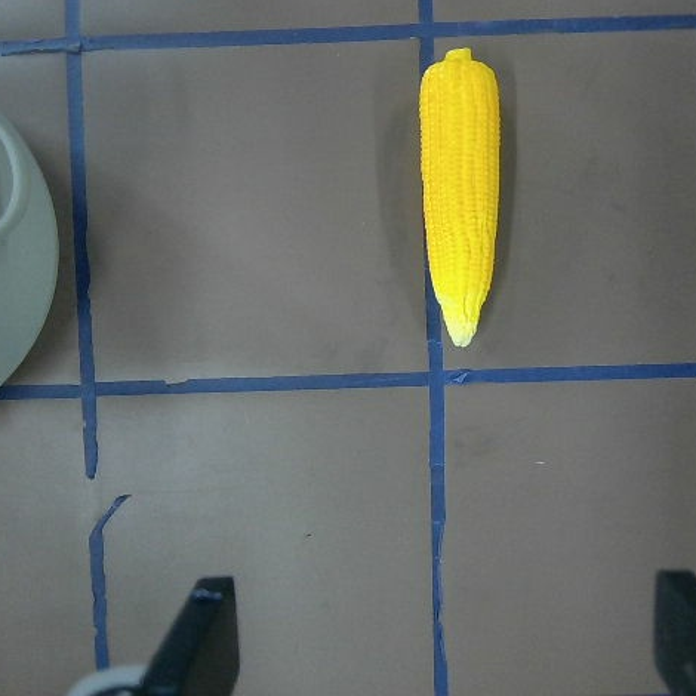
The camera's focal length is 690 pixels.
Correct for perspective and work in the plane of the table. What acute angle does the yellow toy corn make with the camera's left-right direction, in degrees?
90
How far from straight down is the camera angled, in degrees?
5
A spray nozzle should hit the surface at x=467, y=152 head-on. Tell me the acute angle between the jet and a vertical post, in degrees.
4
